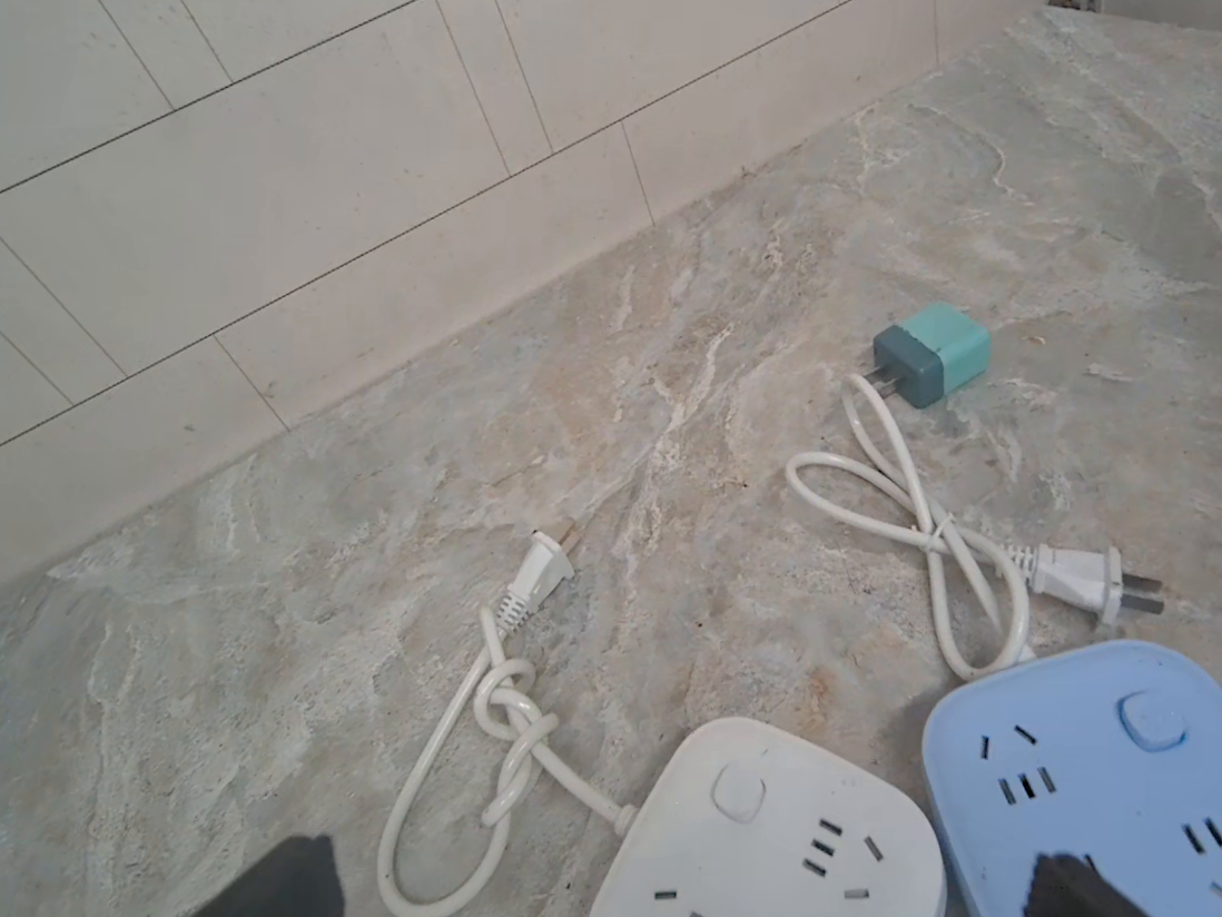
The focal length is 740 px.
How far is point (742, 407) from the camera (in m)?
0.431
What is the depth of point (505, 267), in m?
0.601
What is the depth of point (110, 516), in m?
0.553
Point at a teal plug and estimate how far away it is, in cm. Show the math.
Location: (932, 351)
Endpoints: (907, 320), (950, 391)
Size in the image = sqrt((950 - 907)^2 + (391 - 320)^2) = 83 px
Real size: about 4.1 cm
Distance = focal length * real size / size in the image = 740 * 4.1 / 83 = 36.6 cm
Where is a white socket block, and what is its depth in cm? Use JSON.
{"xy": [768, 907], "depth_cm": 22.8}
